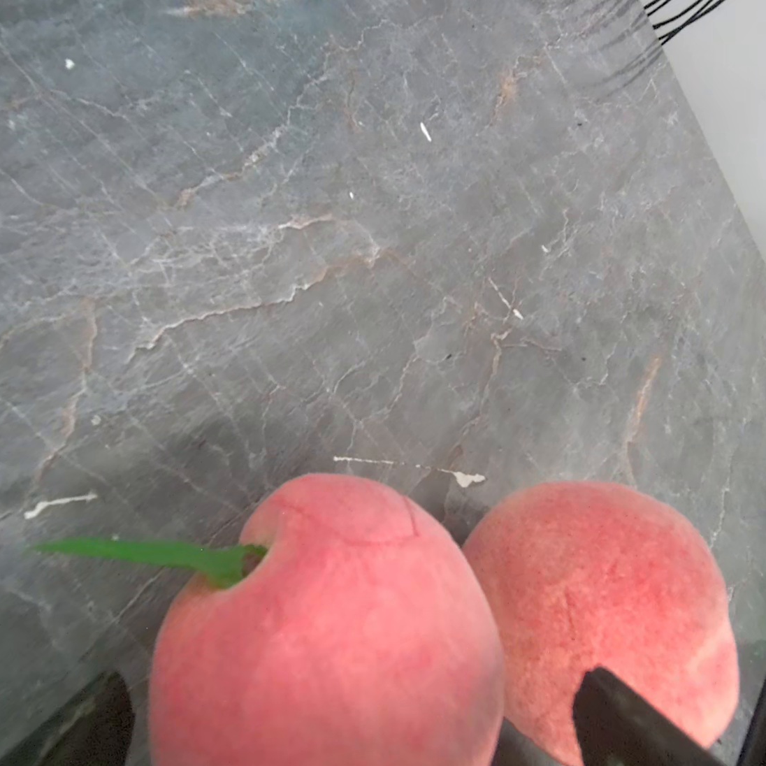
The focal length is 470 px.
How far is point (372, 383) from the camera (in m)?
0.172
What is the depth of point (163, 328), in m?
0.138
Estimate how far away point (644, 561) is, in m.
0.120
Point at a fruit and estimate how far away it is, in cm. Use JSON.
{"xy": [329, 671], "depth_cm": 7.2}
